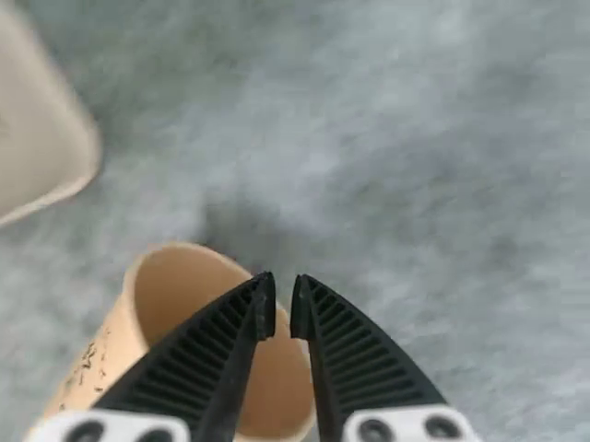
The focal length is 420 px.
nearer the camera? point 120,421 or point 544,47 Answer: Point 120,421
nearer the camera? point 432,222 or point 530,390 Answer: Point 432,222
nearer the camera? point 329,173 or point 460,333 Answer: Point 329,173
At what distance from the camera does point 151,147 appear? Answer: 162 millimetres
From point 120,421, how far is point 432,222? Answer: 149 millimetres
Please estimate how far point 329,173 lies from point 530,390. Answer: 162 millimetres
